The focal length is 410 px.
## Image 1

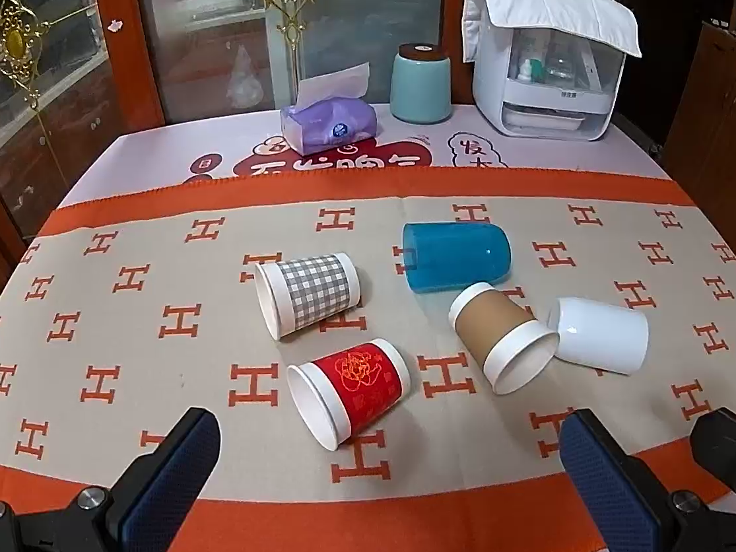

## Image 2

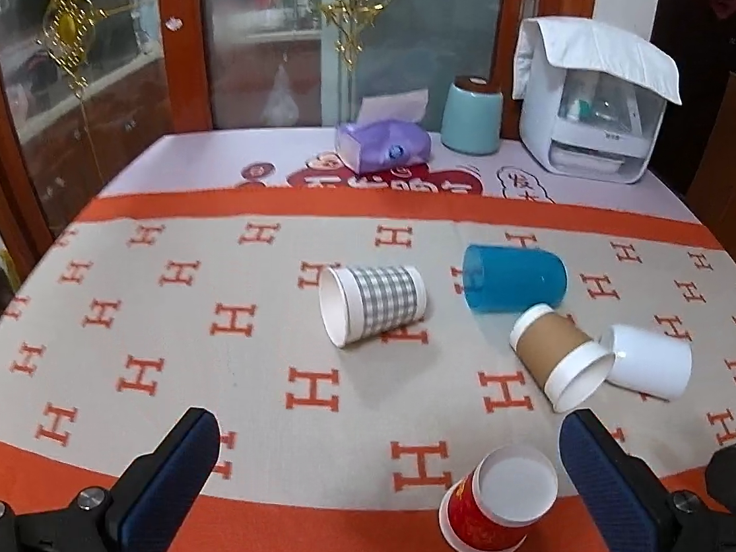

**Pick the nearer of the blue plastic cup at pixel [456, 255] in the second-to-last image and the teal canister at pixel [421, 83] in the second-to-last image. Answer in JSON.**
{"result": "blue plastic cup"}

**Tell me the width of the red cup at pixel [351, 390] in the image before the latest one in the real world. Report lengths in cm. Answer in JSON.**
{"result_cm": 6.0}

